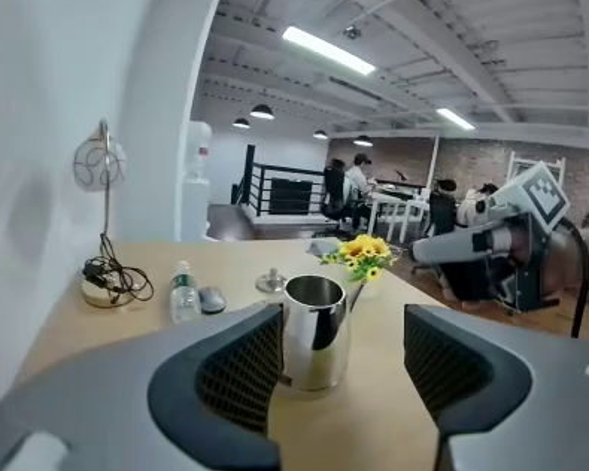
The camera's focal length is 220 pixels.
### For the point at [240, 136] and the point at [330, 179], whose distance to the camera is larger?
point at [240, 136]

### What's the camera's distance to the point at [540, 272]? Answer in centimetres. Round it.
15

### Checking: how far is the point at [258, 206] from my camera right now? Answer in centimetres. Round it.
352

